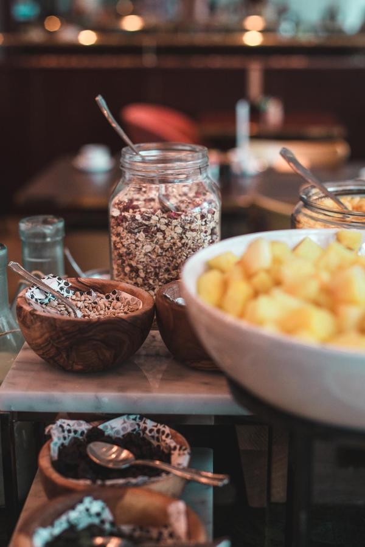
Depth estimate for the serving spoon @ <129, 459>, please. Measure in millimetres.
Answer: Its depth is about 1007mm.
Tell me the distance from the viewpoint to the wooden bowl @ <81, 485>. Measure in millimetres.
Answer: Close to 968mm.
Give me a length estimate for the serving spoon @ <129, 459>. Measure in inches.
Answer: Roughly 5.4in.
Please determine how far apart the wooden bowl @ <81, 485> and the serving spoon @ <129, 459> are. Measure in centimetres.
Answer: About 6.0cm.
